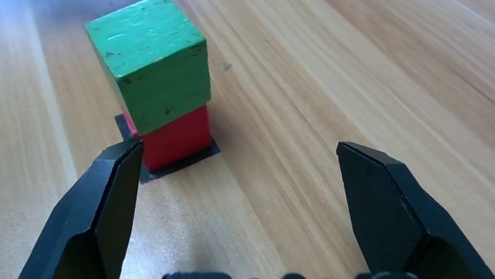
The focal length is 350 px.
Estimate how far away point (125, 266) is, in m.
0.168
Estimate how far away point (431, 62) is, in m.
0.232
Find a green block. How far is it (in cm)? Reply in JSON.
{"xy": [151, 51], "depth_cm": 13.7}
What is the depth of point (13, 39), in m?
0.270
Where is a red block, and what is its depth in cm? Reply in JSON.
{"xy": [186, 135], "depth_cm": 18.3}
